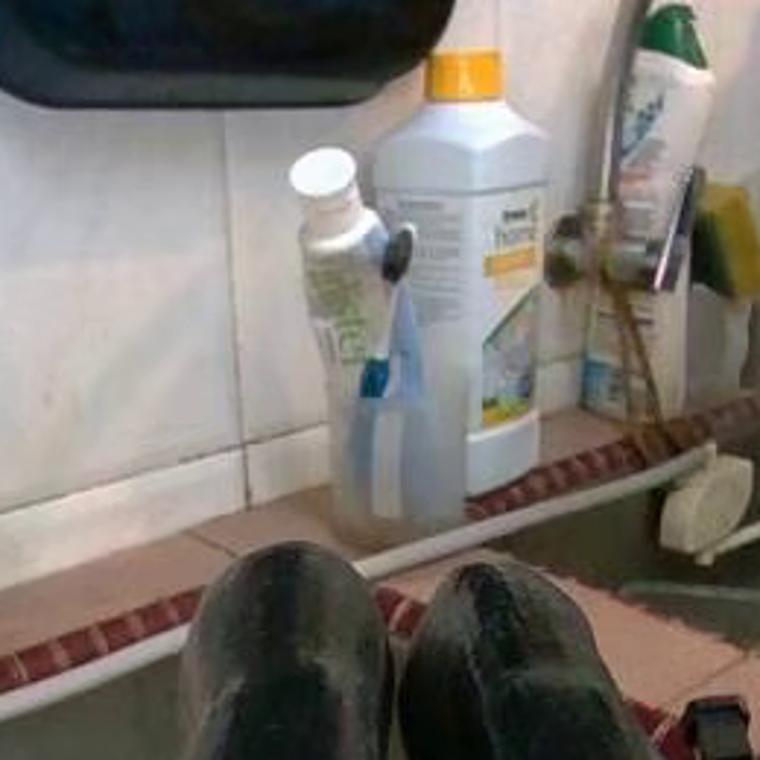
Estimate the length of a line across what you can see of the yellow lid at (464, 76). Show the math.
Real span ≈ 3.8 cm
Opposite edges: (428, 76), (501, 76)
Apparent span = 501 − 428 = 73 px
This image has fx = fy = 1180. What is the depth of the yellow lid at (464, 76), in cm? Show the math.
Depth = focal length × real span / apparent span = 1180 × 3.8 / 73 = 61.4 cm
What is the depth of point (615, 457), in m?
0.712
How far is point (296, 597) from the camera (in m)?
0.094
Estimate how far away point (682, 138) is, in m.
0.691
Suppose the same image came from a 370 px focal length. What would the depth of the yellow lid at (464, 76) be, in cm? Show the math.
Depth = focal length × real span / apparent span = 370 × 3.8 / 73 = 19.3 cm
